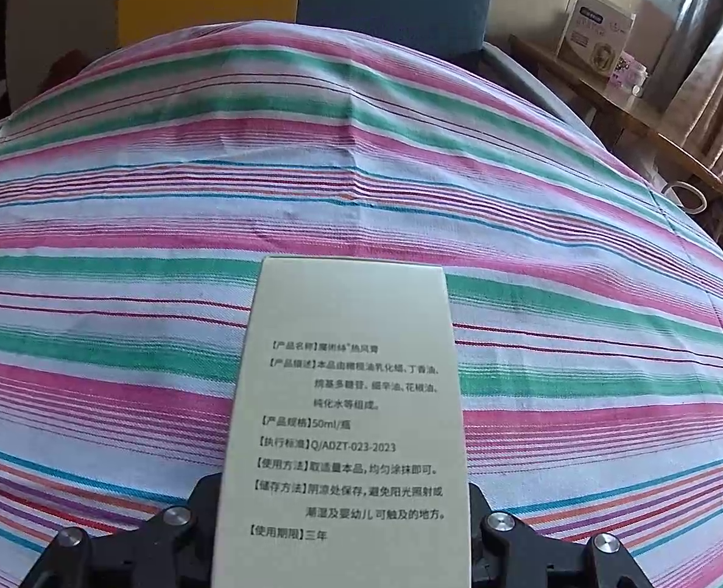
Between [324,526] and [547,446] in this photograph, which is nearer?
[324,526]

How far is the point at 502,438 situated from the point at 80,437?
0.166 meters

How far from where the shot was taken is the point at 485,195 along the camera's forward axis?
0.234 m

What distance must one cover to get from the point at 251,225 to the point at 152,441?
11.4 centimetres

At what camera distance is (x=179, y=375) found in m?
0.128

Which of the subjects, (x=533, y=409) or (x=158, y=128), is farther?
(x=158, y=128)

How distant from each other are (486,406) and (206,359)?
0.114 metres

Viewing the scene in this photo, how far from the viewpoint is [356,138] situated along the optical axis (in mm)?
235

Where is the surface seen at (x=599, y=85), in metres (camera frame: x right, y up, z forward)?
(0.563, 0.517, 0.656)

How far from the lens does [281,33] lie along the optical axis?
0.795 feet

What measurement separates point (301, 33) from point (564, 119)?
0.389 metres

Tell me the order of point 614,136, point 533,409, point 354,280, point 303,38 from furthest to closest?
point 614,136 > point 303,38 > point 533,409 > point 354,280

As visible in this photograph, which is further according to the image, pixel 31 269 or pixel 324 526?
pixel 31 269

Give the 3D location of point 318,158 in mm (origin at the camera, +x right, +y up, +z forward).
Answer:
(-25, 84, 221)

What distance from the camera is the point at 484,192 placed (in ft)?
0.773

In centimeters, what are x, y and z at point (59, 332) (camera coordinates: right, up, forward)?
(-13.3, -1.2, 12.7)

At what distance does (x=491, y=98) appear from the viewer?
11.58 inches

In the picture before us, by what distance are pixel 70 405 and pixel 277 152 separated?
182 millimetres

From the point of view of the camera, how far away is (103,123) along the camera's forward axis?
21.9 cm

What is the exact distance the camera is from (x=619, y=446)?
14.0 centimetres

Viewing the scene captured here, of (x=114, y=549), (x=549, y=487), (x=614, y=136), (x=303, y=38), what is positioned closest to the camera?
(x=114, y=549)

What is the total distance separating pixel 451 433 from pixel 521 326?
0.370 ft

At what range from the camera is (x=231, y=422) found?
0.075m
